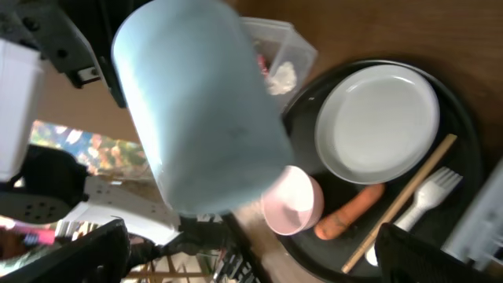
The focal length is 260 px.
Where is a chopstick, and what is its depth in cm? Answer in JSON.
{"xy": [428, 165], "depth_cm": 32.5}
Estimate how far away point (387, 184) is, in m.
0.36
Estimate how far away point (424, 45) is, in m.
0.37
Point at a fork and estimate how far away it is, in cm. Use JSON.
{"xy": [438, 185], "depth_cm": 30.8}
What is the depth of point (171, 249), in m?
0.52
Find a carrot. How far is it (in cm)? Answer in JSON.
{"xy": [334, 224], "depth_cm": 38.3}
